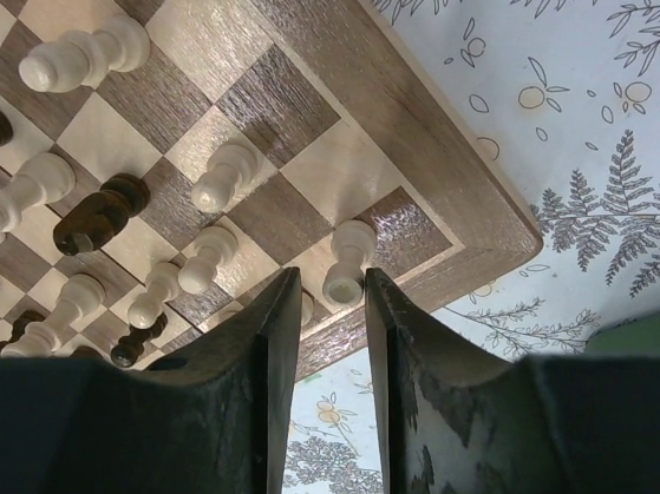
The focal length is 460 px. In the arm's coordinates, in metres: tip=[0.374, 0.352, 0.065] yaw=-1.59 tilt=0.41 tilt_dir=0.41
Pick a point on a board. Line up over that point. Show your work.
Board: pixel (425, 133)
Going straight down, the gripper lands at: (329, 280)
Error right in the image ≈ 0.027 m
Error up in the image ≈ 0.043 m
Image right, in the arm's axes = (cos(yaw), sin(yaw)) = (cos(-1.59), sin(-1.59)) = (-0.019, -1.000)
Image up, in the arm's axes = (-sin(yaw), cos(yaw)) = (1.000, -0.019)
Move = error right × image right + error up × image up = 0.027 × (-0.019, -1.000) + 0.043 × (1.000, -0.019) = (0.042, -0.028) m
Goal = tip + move = (0.374, 0.352) + (0.042, -0.028) = (0.416, 0.324) m
Distance to move = √(0.042² + (-0.028)²) = 0.050 m
Lined up already (within 0.02 m)? 0.050 ≥ 0.02, so no
